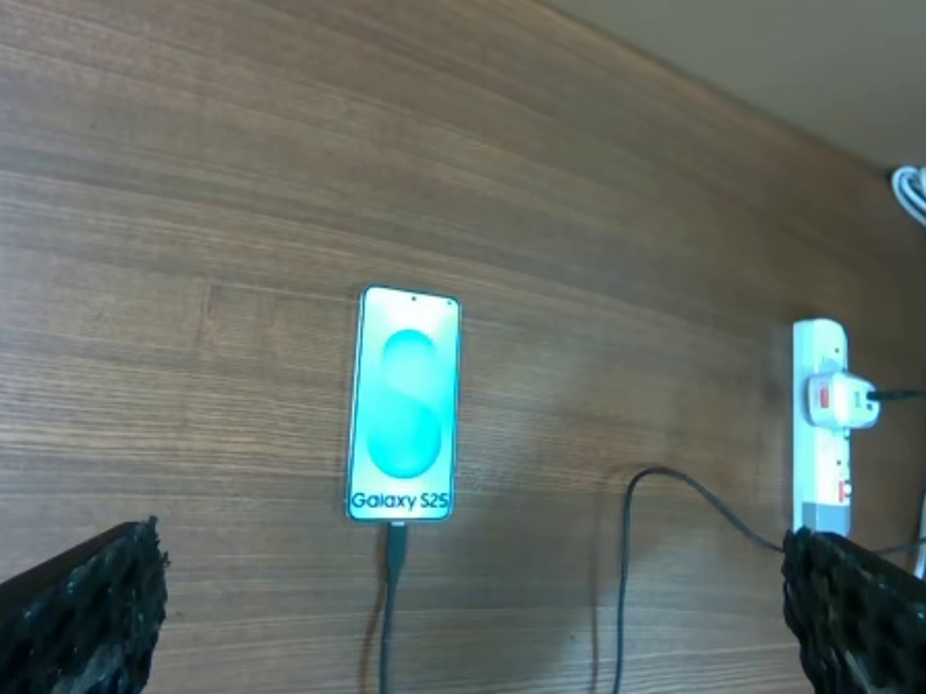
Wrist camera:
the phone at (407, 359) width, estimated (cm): 6.9
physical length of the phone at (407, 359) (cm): 14.4
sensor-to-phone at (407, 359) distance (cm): 43.4
